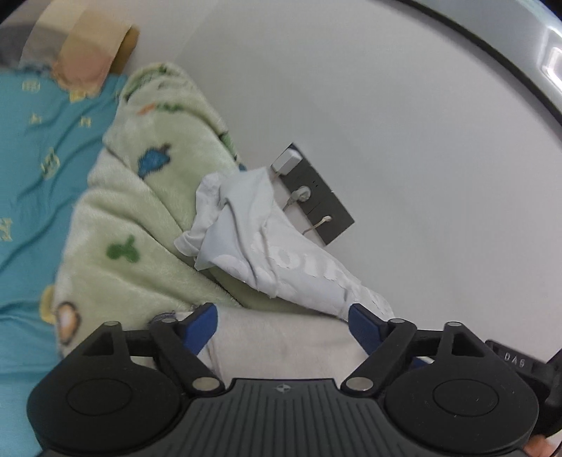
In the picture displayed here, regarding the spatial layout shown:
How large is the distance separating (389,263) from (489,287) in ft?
0.71

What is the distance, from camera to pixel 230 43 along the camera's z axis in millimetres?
762

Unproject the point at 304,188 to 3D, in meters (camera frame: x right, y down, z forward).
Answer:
(0.046, -0.132, 0.587)

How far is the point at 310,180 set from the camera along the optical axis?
1.923ft

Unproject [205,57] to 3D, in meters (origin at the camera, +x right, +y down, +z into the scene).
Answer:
(-0.329, -0.795, 0.856)

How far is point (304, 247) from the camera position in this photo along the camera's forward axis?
33.0 cm

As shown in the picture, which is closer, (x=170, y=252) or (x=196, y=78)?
(x=170, y=252)

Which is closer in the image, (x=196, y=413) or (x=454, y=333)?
(x=196, y=413)

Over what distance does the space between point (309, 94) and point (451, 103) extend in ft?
1.15

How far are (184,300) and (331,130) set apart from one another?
0.49 metres

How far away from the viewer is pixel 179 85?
0.51 meters

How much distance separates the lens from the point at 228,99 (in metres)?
0.76

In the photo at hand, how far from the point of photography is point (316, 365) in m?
0.27

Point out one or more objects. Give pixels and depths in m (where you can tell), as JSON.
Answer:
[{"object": "green fleece blanket", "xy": [140, 196], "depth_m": 0.309}, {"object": "teal sheet", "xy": [42, 158]}, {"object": "crumpled white shirt", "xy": [281, 242], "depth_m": 0.311}, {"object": "grey socket plate", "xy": [316, 200], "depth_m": 0.581}, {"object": "cream garment", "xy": [277, 337], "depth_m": 0.281}]

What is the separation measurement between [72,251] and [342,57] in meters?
0.69

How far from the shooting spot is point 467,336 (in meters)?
0.08

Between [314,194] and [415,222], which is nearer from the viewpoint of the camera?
[415,222]

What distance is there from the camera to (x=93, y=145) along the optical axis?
0.50 metres
